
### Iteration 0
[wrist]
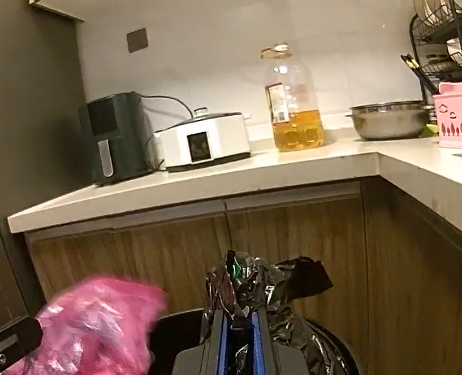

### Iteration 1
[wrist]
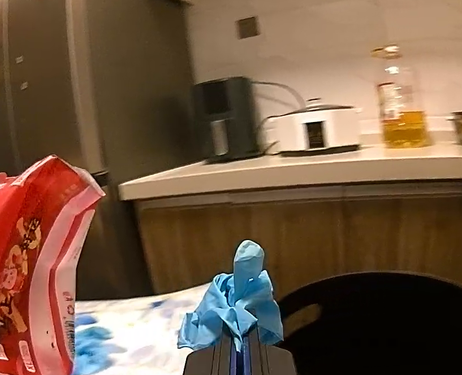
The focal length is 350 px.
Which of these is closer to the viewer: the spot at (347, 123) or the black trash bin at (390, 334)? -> The black trash bin at (390, 334)
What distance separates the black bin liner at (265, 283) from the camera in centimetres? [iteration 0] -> Around 14.0 cm
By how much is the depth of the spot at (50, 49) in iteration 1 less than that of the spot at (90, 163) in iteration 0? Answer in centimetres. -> 22.2 cm
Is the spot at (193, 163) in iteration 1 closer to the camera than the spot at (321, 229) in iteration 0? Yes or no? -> No
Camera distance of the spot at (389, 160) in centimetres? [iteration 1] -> Around 69.7 cm
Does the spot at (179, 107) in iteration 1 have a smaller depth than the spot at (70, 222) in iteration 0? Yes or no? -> No
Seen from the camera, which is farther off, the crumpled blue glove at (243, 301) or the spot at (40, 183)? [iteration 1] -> The spot at (40, 183)
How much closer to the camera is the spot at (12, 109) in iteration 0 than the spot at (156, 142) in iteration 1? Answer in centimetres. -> 27.4 cm
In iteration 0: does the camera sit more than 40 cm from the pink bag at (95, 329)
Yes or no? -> No
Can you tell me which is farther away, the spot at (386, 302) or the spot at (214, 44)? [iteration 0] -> The spot at (214, 44)
